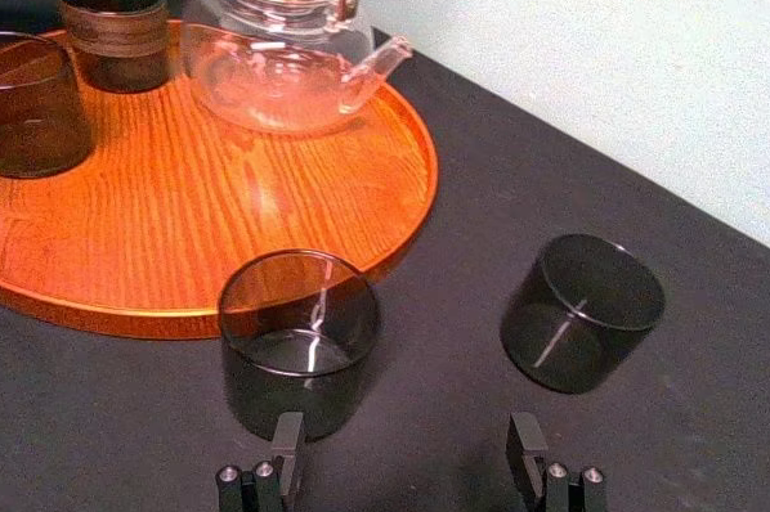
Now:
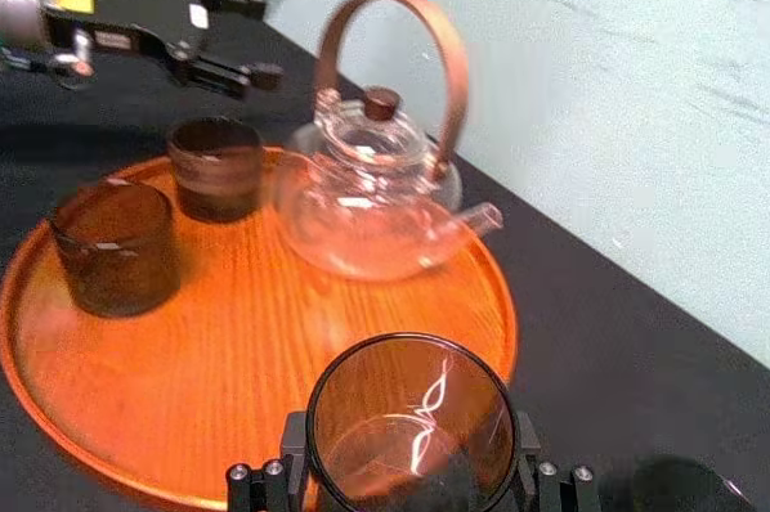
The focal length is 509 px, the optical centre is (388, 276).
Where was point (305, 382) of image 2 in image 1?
[236, 223]
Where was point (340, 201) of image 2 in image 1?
[252, 46]
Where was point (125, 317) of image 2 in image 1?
[38, 176]
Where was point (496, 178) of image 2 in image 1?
[414, 49]
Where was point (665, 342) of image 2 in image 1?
[577, 178]
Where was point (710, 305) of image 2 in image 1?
[617, 145]
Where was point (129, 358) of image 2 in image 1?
[48, 211]
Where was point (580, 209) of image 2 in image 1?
[495, 68]
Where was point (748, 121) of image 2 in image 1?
out of view
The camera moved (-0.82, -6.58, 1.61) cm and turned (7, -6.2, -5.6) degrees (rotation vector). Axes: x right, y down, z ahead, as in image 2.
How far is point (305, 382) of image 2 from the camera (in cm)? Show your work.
Match in image 1: (236, 223)
Lens distortion: small
Corrected for the turn = (236, 223) rotated by (-7, 6.2, 5.6) degrees = (298, 274)
Parallax in y = 274 - 382 = -108 px
Pixels from centre = 274 - 276 = -2 px
Depth = (focal length * move down - pixels from centre * move ahead) / parallax = (509 * (-6.58) - (-2) * 1.61) / (-108) = (-3349.22 - (-3.22)) / (-108) = -3346 / (-108) = 31.0 cm
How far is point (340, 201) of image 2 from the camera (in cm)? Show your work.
Match in image 1: (252, 46)
Lens distortion: small
Corrected for the turn = (252, 46) rotated by (-7, 6.2, 5.6) degrees = (333, 112)
Parallax in y = 112 - 201 = -89 px
Pixels from centre = 112 - 276 = -164 px
Depth = (focal length * move down - pixels from centre * move ahead) / parallax = (509 * (-6.58) - (-164) * 1.61) / (-89) = (-3349.22 - (-264.04)) / (-89) = -3085.18 / (-89) = 34.7 cm
